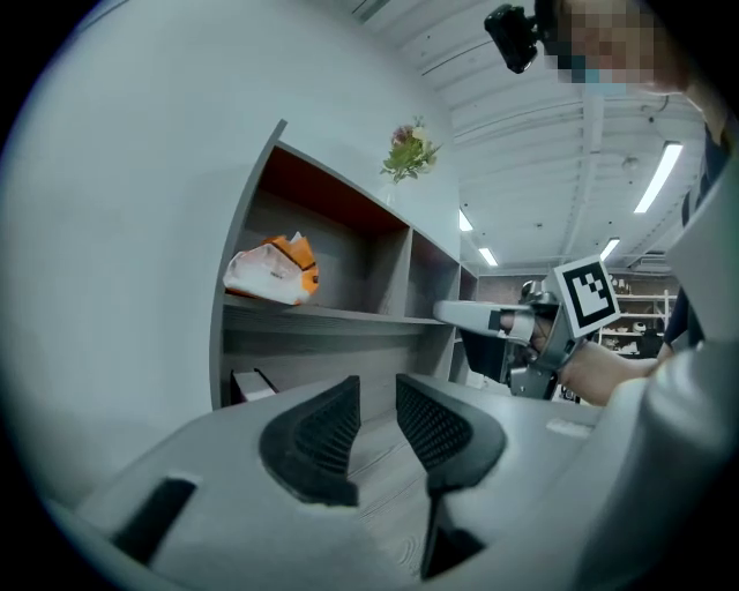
<question>distance camera the surface at 431,191
No need to be exact.</question>
<answer>71 centimetres.</answer>
<question>distance camera the surface at 469,199
No need to be exact.</question>
<answer>236 centimetres.</answer>
<question>distance camera the surface at 344,372
No need to be exact.</question>
<answer>42 centimetres.</answer>
<question>distance camera the surface at 433,222
No need to be exact.</question>
<answer>72 centimetres.</answer>
